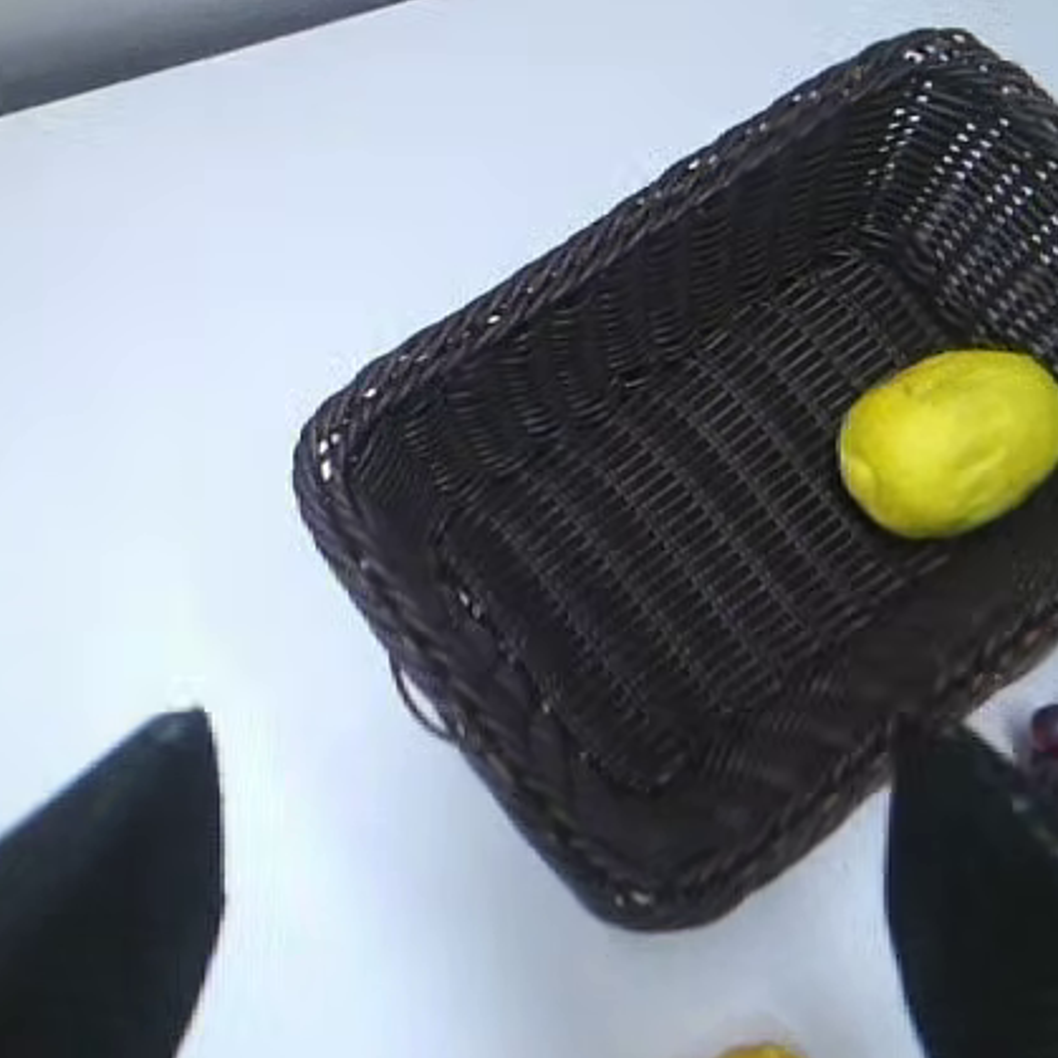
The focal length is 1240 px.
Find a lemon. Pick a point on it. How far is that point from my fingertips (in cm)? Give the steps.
Where the fingertips would meet: pixel (556, 835), depth ≈ 12.0 cm
Lemon: pixel (955, 440), depth ≈ 46.3 cm
Ahead = object depth − fingertip depth = 46.3 − 12.0 = 34.3 cm
Right of the fingertips ≈ 15.6 cm
Down from the fingertips ≈ -4.6 cm
Straight-line distance = √(ahead² + right² + down²) = √(34.3² + 15.6² + (-4.6)²) = 38.0 cm
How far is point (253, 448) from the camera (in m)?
0.50
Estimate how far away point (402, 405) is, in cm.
42.7
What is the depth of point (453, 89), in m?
0.55
